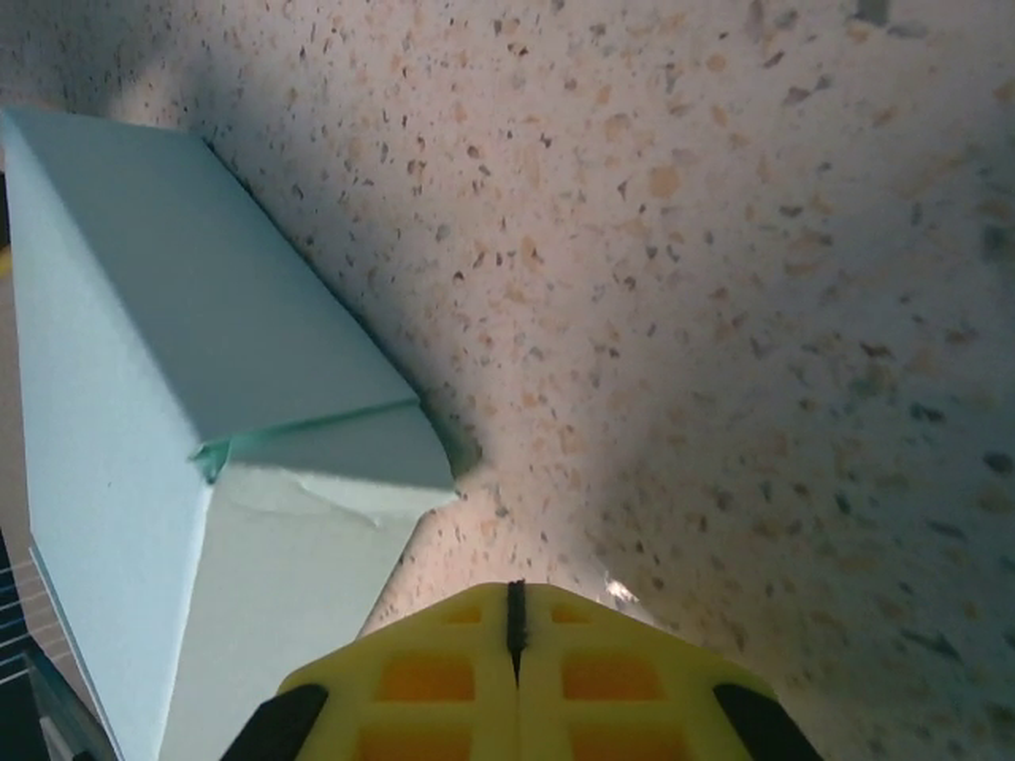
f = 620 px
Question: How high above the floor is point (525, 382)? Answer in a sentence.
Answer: Relative to the floor, the height of point (525, 382) is 0 millimetres.

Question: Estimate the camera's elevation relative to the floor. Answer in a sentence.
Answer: The camera is 76 millimetres above the floor.

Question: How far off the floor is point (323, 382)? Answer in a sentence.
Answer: Point (323, 382) is 19 millimetres above the floor.

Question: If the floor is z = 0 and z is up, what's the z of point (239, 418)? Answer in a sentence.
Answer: Point (239, 418) is 37 millimetres above the floor.

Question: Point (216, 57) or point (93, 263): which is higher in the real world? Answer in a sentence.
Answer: The one that's higher is point (93, 263).

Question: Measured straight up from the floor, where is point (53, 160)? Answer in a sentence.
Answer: Measured up from the floor, point (53, 160) is at 39 millimetres.

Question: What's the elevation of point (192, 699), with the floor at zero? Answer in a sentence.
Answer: Point (192, 699) is 41 millimetres above the floor.

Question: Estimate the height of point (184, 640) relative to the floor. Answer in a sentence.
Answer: Relative to the floor, the height of point (184, 640) is 44 millimetres.

